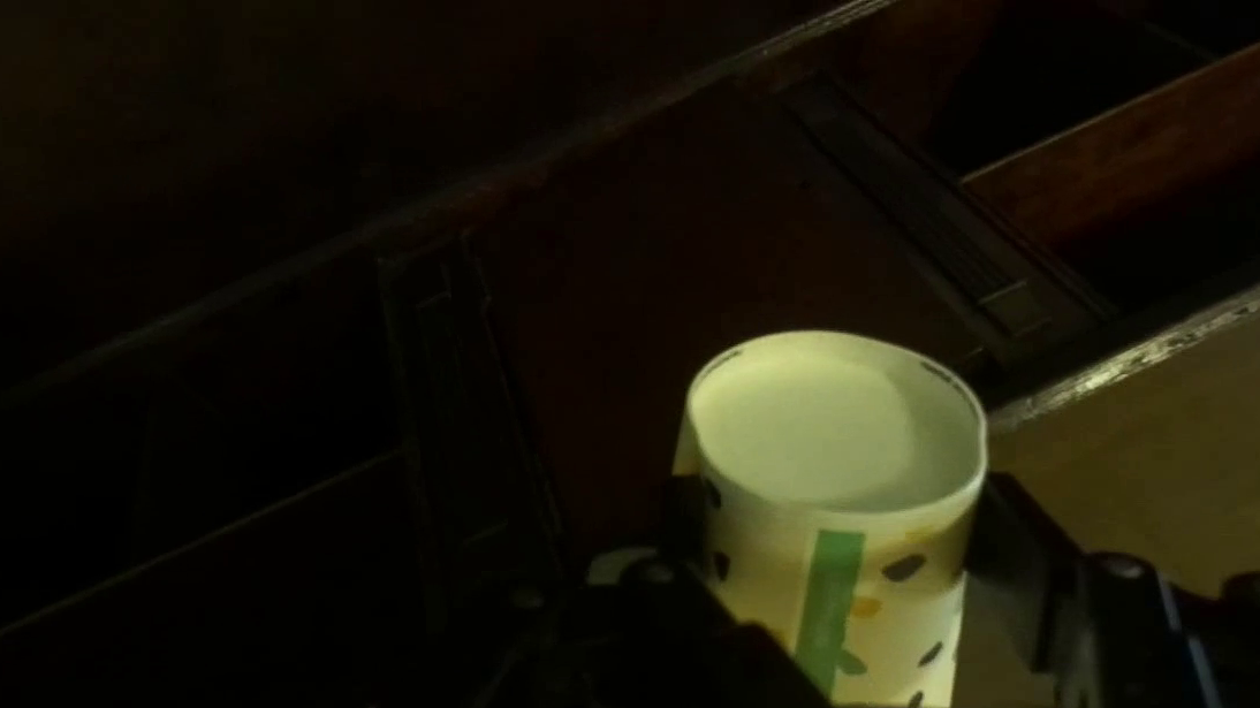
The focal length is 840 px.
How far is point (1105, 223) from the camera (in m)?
0.386
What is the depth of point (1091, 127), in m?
0.342
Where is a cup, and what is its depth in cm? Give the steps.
Position in the image: (835, 424)
Edges: (707, 497), (967, 539)
Apparent size = √((967 - 707)² + (539 - 497)²) = 263 px
True size ≈ 4.8 cm
Distance = focal length · true size / apparent size = 840 · 4.8 / 263 = 15.3 cm
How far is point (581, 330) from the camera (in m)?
0.344
